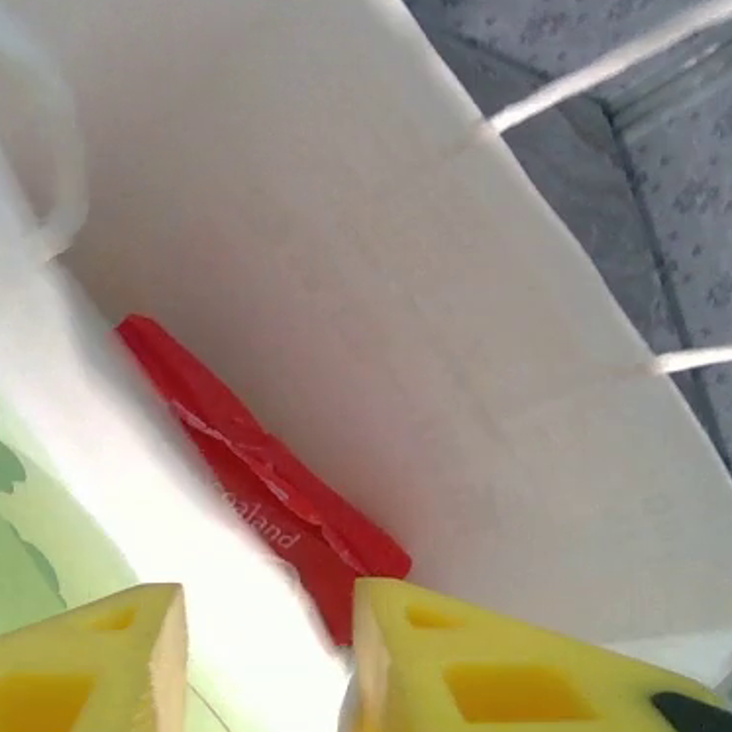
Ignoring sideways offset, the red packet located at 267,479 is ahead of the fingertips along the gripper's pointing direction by 0.124 m.
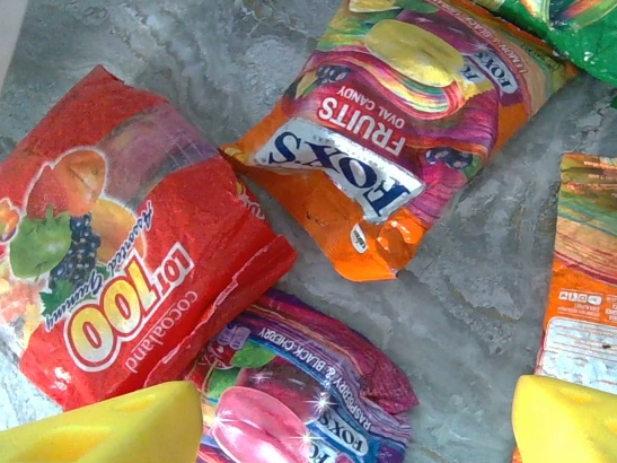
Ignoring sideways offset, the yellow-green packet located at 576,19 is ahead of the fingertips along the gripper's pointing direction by 0.148 m.
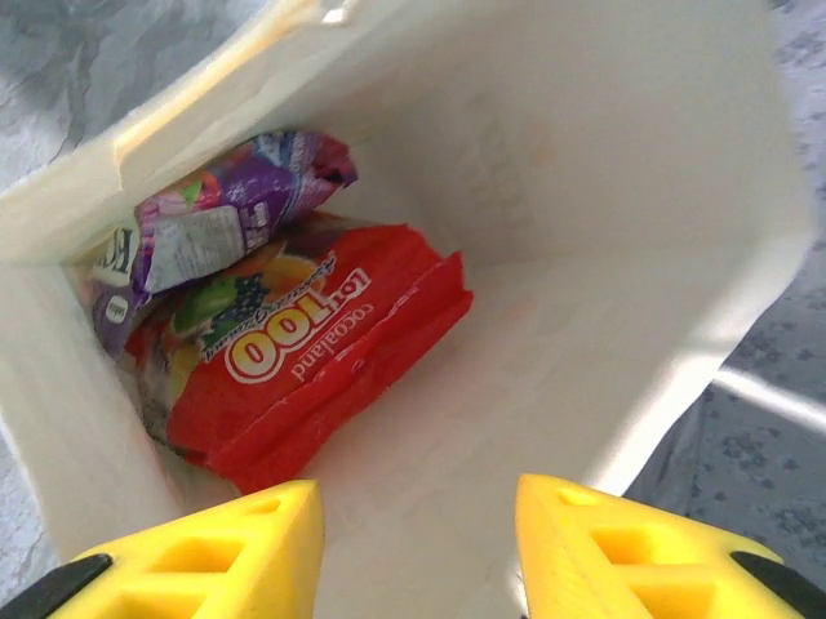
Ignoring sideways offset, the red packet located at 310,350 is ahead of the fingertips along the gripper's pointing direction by 0.118 m.
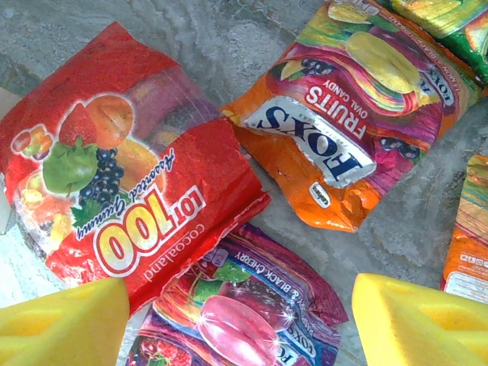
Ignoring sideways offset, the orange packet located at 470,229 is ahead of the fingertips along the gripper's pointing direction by 0.092 m.
